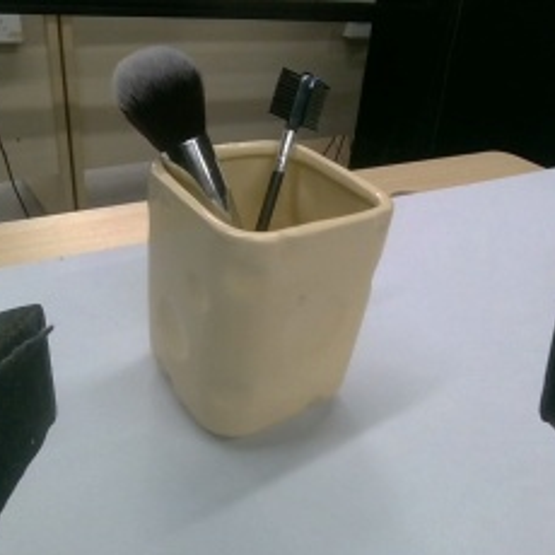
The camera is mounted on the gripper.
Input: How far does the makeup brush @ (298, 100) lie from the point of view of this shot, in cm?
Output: approximately 24.1 cm
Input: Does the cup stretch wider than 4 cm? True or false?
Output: true
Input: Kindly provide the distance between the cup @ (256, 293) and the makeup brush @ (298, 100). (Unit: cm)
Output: approximately 10.7 cm
